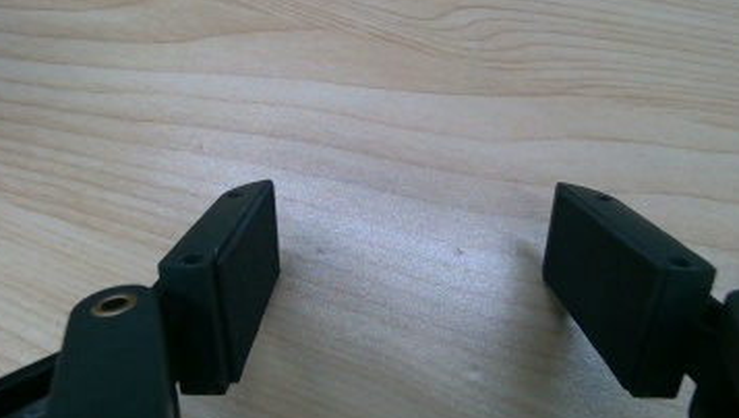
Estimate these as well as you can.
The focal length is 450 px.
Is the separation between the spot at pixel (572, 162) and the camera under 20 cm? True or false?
true
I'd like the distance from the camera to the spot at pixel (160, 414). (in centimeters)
Somewhere near 4.7 cm.
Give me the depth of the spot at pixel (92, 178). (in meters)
The camera is 0.120 m from the spot at pixel (92, 178).
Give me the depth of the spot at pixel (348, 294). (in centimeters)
Maybe 10.5 cm.
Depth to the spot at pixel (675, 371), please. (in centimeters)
Roughly 6.7 cm from the viewpoint.
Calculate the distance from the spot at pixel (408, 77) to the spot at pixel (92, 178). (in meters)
My estimate is 0.093 m.
